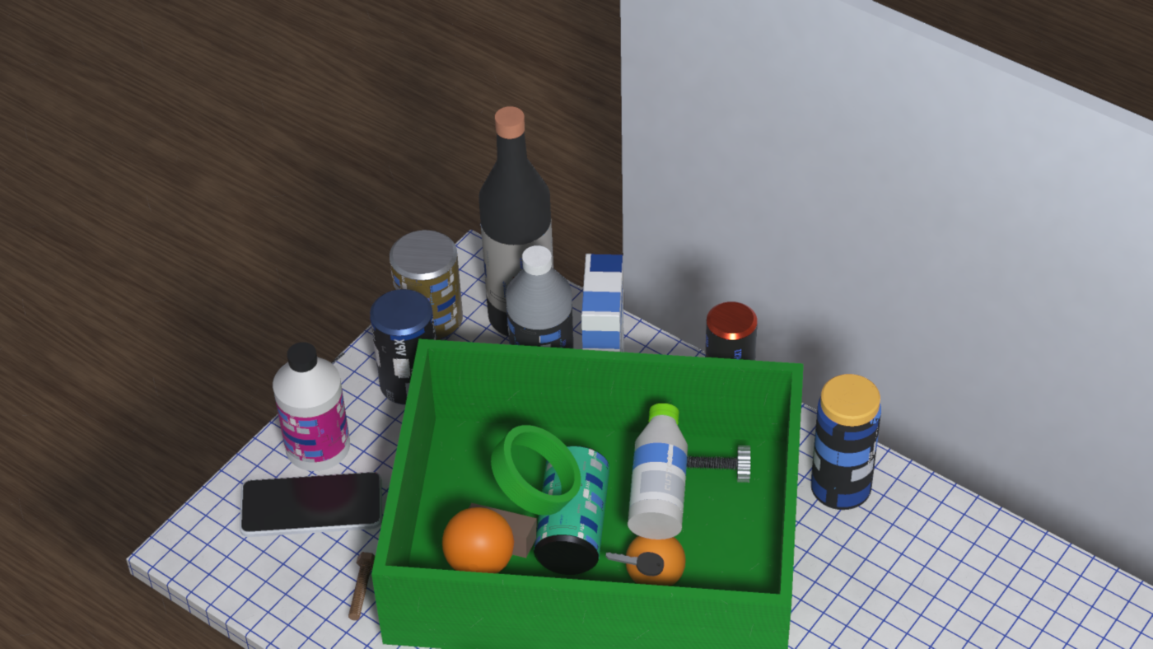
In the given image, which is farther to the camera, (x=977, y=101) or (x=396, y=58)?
(x=396, y=58)

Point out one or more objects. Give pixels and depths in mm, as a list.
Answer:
- phone (310, 504): 2328 mm
- key (641, 562): 2198 mm

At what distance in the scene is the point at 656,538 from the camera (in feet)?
7.281

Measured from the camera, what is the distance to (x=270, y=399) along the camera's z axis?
3.515 m

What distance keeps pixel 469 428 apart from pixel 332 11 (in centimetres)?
190.2

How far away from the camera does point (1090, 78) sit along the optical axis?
396.6 centimetres

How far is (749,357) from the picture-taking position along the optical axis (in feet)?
7.671

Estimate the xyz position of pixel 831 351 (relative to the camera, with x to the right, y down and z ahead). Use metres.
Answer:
(0.328, 0.034, 2.869)

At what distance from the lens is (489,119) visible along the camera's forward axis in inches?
154.81

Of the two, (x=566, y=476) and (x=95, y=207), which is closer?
(x=566, y=476)

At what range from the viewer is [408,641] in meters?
2.211

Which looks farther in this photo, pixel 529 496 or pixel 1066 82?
pixel 1066 82

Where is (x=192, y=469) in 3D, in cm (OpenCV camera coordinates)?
(-59.0, 22.2, 342.6)

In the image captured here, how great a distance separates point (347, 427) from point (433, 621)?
0.915 ft

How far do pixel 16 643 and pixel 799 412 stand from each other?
1.464 meters

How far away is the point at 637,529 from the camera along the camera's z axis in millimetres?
2209

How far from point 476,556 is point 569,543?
113mm

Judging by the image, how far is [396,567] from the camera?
2135mm
